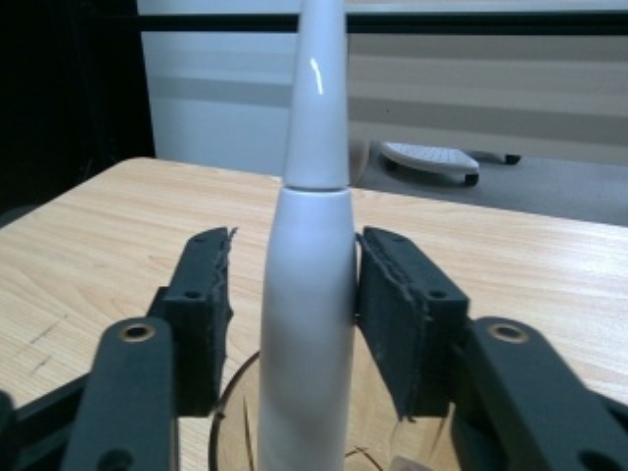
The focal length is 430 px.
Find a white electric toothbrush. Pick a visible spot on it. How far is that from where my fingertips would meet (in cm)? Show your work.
Where the fingertips would meet: at (292, 260), depth ≈ 11.2 cm
White electric toothbrush: at (309, 265), depth ≈ 9.1 cm
Forward = object depth − fingertip depth = 9.1 − 11.2 = -2.1 cm
Right of the fingertips ≈ 0.2 cm
Down from the fingertips ≈ 0.0 cm
Total distance = √(forward² + right² + down²) = √((-2.1)² + 0.2² + 0.0²) = 2.1 cm
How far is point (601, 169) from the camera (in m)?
1.87
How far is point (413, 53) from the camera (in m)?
1.20
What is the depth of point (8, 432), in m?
0.06
